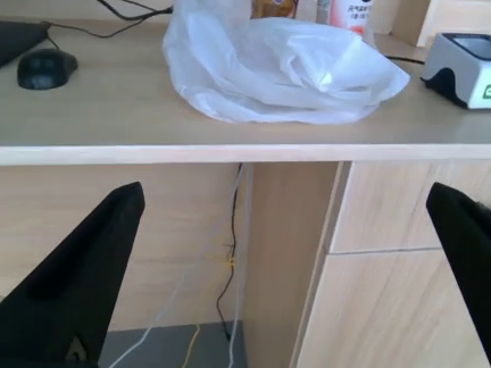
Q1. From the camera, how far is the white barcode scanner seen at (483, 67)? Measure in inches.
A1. 16.9 inches

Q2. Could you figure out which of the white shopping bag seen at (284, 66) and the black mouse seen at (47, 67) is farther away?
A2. the black mouse

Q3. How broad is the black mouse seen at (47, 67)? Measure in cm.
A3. 6.3 centimetres

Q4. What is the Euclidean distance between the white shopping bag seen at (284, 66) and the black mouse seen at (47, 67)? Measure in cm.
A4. 29.0 centimetres

